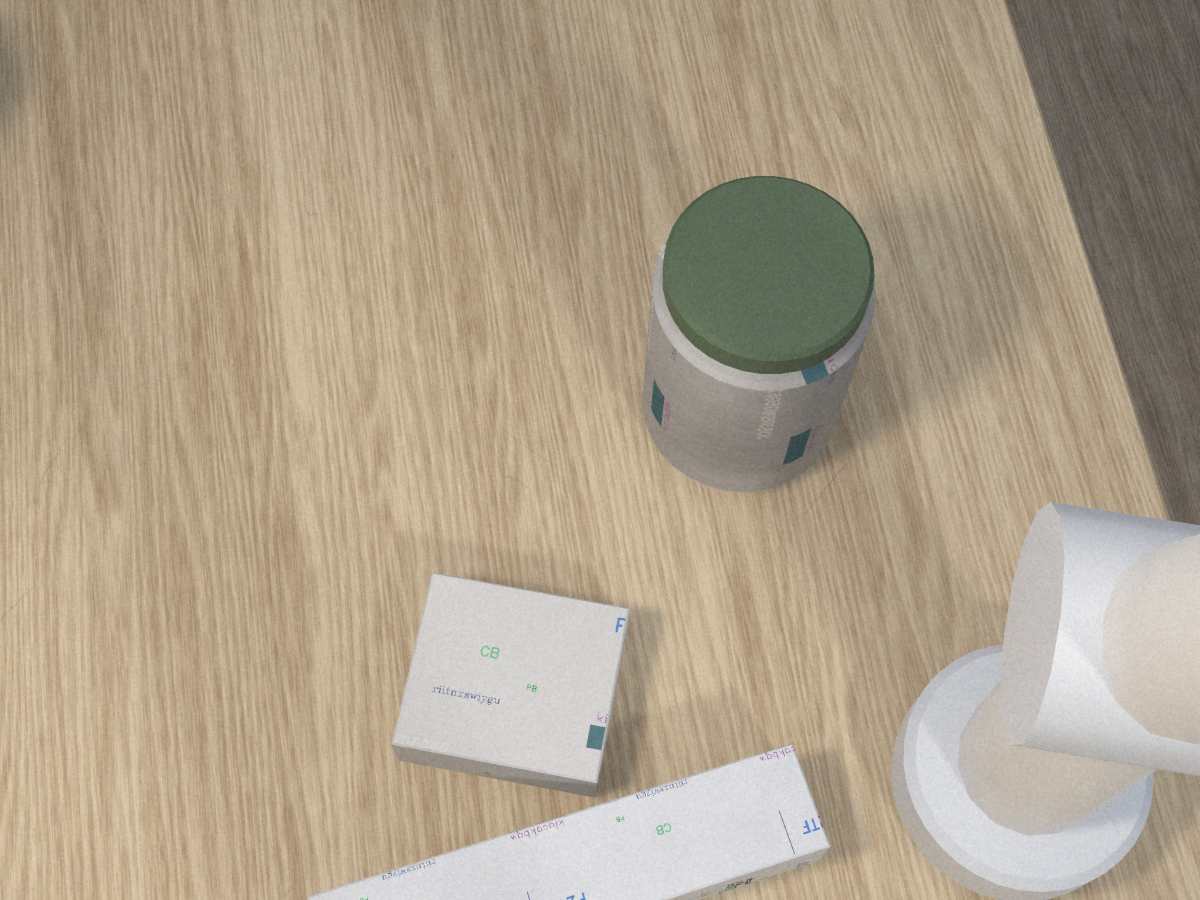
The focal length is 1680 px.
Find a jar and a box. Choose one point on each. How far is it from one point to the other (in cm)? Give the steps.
Jar: pixel (755, 331), depth ≈ 61.4 cm
Box: pixel (512, 684), depth ≈ 66.3 cm
Gap in the image plane ≈ 16.3 cm
Depth gap = 66.3 - 61.4 = 4.9 cm
Total distance = √(gap in the image plane² + depth gap²) = √(16.3² + 4.9²) = 17.0 cm
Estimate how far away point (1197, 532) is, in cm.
49.2
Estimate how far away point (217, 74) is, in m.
0.809
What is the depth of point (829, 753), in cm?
68.5
